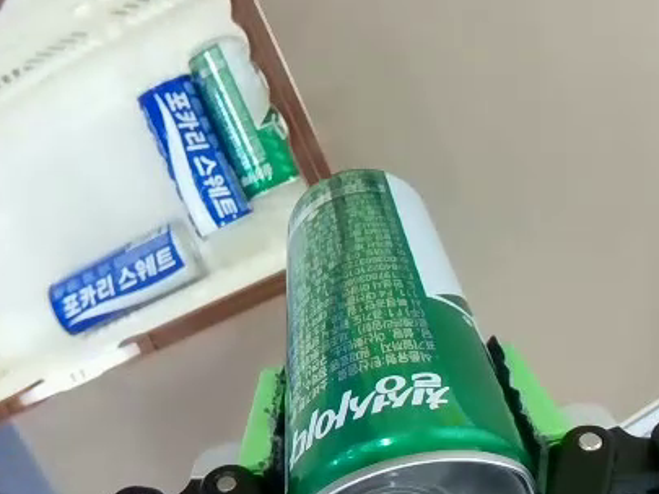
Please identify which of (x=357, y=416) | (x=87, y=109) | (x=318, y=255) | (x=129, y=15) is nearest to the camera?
(x=357, y=416)

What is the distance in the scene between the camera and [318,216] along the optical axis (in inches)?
7.10

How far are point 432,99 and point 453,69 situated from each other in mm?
36

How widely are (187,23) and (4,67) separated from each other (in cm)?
17.0

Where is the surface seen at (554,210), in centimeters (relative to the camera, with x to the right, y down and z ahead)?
(21.4, -3.5, 53.5)

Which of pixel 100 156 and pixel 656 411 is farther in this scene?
pixel 656 411

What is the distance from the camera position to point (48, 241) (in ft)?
1.71

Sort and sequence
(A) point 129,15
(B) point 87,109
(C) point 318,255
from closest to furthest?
(C) point 318,255, (A) point 129,15, (B) point 87,109

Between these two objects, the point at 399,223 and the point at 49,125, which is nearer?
the point at 399,223

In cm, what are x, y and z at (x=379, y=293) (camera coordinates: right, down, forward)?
(1.2, 1.1, 13.5)

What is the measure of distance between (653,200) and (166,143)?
0.47 metres

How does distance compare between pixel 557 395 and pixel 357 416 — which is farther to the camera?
pixel 557 395

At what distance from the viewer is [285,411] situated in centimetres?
12.7

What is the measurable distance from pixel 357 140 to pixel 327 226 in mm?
363

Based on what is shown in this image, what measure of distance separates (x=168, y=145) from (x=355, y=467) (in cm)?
41.3

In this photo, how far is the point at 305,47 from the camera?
51.2 centimetres

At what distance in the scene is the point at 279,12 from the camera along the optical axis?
0.51m

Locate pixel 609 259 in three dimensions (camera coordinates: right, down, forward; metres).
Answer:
(0.278, 0.013, 0.542)

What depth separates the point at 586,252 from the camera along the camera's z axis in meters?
0.54

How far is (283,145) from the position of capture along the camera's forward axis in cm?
47.8

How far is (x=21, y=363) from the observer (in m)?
0.53

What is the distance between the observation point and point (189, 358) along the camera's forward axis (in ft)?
1.78

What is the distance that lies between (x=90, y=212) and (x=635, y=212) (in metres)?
0.53
